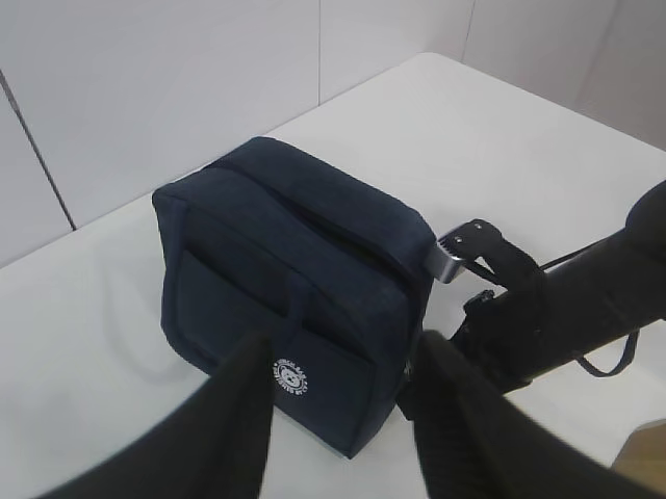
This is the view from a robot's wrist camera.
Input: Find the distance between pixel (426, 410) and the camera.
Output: The camera is 10.5 centimeters from pixel (426, 410).
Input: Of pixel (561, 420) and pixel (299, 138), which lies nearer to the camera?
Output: Pixel (561, 420) is in front.
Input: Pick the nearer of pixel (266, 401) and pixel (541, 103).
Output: The closer one is pixel (266, 401).
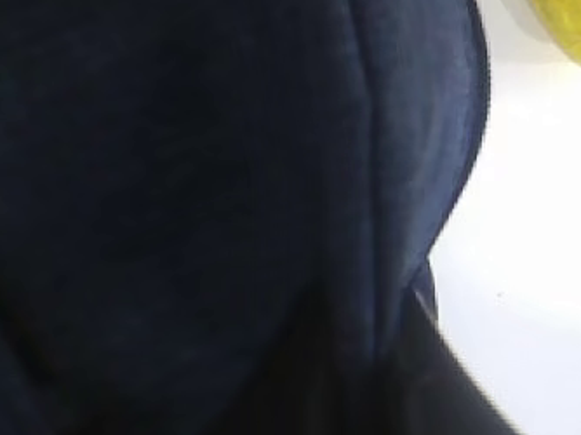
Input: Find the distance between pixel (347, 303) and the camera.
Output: The camera is 10.5 centimeters from pixel (347, 303).
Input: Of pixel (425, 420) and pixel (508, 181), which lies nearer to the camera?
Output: Pixel (425, 420) is in front.
